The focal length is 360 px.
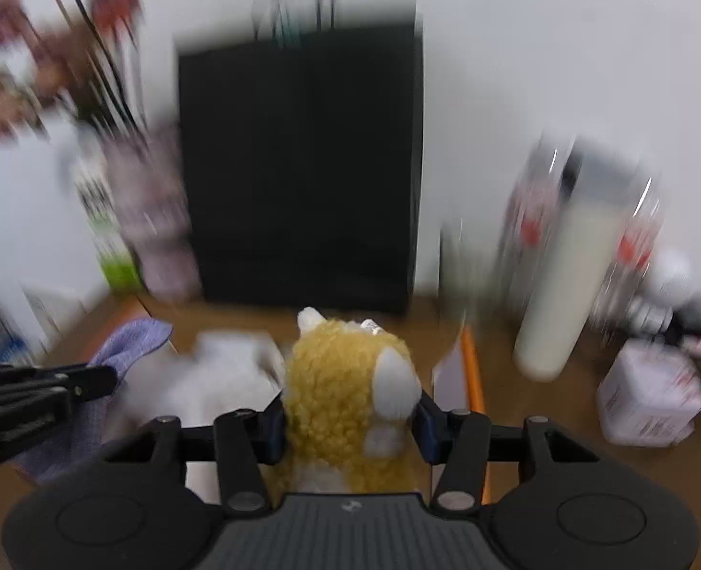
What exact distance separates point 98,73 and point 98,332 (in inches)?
13.66

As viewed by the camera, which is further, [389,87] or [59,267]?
[59,267]

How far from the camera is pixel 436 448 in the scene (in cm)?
8.8

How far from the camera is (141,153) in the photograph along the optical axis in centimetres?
33.6

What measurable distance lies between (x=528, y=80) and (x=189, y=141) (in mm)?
365

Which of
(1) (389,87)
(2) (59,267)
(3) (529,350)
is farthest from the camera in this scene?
(2) (59,267)

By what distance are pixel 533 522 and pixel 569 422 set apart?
32.0 cm

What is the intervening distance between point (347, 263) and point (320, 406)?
256 millimetres

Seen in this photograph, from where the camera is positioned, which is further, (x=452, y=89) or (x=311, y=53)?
(x=452, y=89)

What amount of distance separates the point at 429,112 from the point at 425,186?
88 millimetres

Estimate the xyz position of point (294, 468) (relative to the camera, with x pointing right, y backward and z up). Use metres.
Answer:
(-0.019, -0.104, -0.059)

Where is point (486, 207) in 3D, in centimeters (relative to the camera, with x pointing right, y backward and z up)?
(16.1, -39.7, 9.4)

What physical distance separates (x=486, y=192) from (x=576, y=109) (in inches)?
5.99

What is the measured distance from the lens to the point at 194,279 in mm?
462

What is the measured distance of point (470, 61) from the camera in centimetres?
31.0

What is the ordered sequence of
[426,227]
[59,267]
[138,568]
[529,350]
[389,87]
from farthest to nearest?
[59,267]
[426,227]
[529,350]
[389,87]
[138,568]

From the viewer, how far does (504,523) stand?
0.04 metres

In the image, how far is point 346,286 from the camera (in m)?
0.37

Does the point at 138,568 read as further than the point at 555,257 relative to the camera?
No

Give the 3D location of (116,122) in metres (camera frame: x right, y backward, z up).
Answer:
(-0.268, -0.316, 0.193)

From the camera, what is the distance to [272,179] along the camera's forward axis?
33.2cm

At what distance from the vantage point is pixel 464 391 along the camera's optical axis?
0.837 ft

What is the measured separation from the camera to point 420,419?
0.10m
